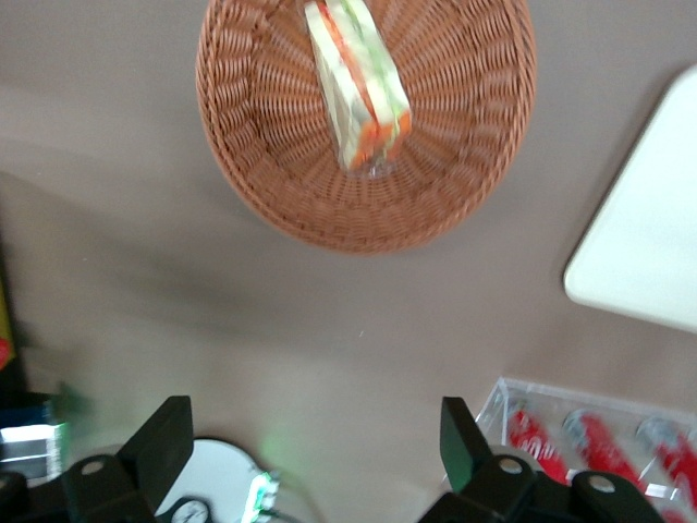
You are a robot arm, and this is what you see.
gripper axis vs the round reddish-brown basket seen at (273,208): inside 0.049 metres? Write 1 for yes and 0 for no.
0
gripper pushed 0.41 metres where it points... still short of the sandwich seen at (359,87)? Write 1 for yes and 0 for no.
0
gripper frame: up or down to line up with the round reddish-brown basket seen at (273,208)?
It's up in the gripper's frame.
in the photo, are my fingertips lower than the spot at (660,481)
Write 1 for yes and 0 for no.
0.
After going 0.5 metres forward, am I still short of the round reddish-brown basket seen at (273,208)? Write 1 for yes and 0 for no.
0
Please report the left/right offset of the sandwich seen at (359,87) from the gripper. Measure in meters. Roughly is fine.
From here, 0.02 metres right.
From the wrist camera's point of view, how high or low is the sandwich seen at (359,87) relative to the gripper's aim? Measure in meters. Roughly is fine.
Around 0.16 metres up, I think.
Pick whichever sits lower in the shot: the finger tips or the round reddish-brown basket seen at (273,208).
The finger tips are lower in the shot.
